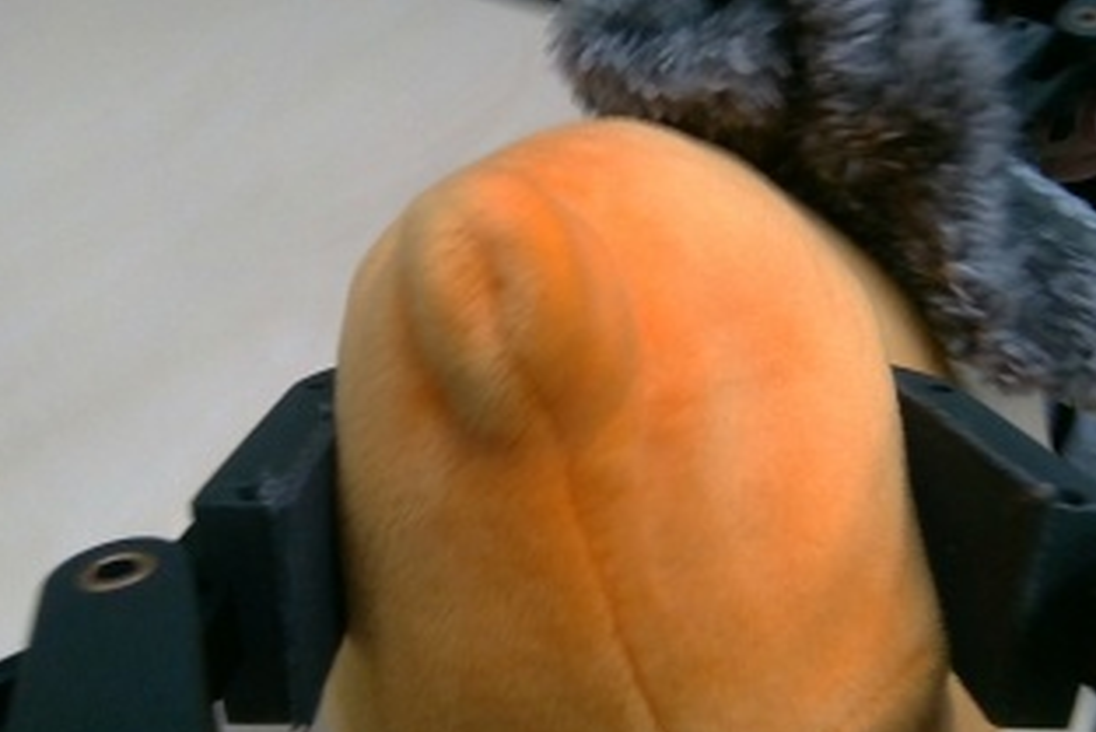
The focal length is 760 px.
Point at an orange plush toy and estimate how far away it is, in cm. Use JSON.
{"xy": [632, 520], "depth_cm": 7.0}
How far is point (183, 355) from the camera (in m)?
0.220
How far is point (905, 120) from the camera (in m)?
0.116
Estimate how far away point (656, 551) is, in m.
0.070
